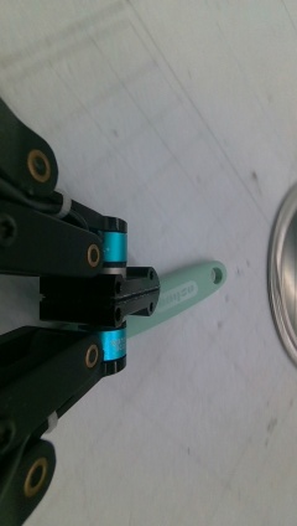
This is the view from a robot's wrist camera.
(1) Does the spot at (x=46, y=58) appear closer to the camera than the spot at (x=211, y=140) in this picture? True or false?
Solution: True
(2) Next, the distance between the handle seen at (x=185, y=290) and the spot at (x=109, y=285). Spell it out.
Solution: Fifty-eight millimetres
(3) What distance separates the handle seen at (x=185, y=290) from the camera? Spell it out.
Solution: One hundred twenty-four millimetres
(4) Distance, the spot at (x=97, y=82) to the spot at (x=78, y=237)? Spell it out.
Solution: Eighty-four millimetres
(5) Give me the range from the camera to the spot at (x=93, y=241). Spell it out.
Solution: Sixty-eight millimetres
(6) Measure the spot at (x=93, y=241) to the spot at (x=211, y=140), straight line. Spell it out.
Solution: One hundred six millimetres
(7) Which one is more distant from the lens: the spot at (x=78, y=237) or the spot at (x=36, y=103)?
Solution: The spot at (x=36, y=103)
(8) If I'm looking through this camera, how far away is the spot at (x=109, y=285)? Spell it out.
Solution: Seventy-three millimetres
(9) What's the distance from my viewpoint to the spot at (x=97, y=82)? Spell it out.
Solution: One hundred eleven millimetres
